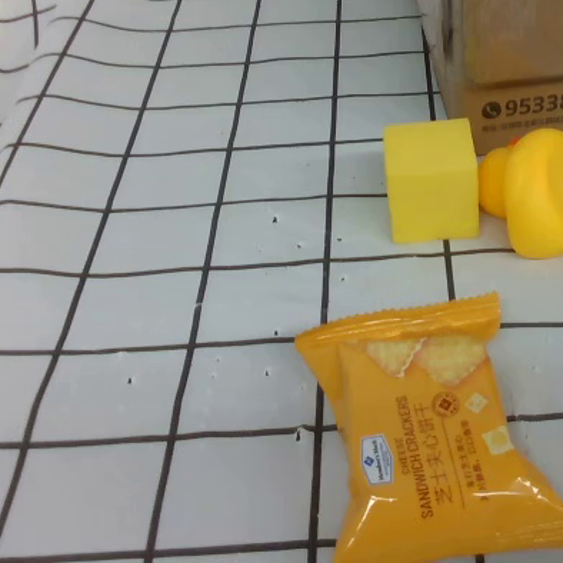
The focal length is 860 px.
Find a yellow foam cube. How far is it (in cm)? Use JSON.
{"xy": [430, 180], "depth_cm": 32.9}
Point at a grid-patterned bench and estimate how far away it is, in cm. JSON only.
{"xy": [160, 235], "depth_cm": 36.1}
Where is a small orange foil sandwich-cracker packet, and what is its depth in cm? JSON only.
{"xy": [437, 427], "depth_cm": 25.0}
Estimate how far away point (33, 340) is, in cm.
32.0
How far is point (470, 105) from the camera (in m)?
0.365
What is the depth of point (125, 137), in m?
0.415
